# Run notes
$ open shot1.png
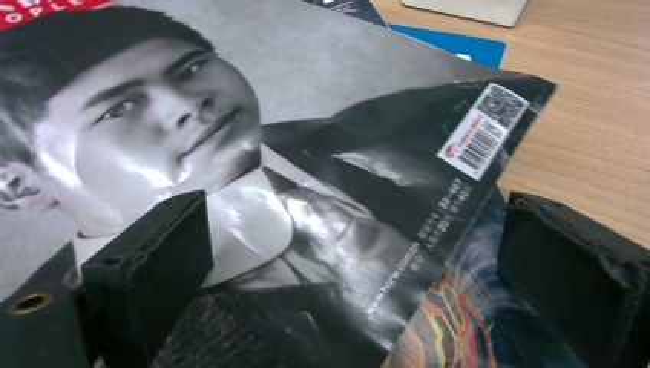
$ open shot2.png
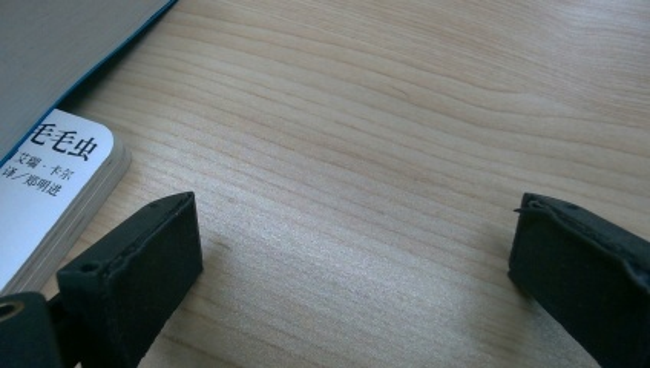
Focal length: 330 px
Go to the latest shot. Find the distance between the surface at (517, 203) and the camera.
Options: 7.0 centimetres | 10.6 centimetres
10.6 centimetres
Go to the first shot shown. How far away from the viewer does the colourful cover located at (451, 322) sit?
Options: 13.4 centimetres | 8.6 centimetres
8.6 centimetres
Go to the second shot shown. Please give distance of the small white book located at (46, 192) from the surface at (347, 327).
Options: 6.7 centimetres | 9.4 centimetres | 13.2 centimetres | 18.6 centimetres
9.4 centimetres
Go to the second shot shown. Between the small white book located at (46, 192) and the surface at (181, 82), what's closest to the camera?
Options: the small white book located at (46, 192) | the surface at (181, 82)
the small white book located at (46, 192)
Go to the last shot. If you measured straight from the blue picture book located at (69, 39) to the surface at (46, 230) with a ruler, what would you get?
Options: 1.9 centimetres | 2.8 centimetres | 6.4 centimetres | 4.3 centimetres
6.4 centimetres
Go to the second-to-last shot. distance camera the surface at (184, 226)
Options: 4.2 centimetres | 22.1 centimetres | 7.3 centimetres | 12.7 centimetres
7.3 centimetres
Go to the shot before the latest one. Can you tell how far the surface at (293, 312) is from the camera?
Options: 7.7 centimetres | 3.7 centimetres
7.7 centimetres
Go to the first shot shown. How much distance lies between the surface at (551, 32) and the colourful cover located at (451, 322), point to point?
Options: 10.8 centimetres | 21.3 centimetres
21.3 centimetres
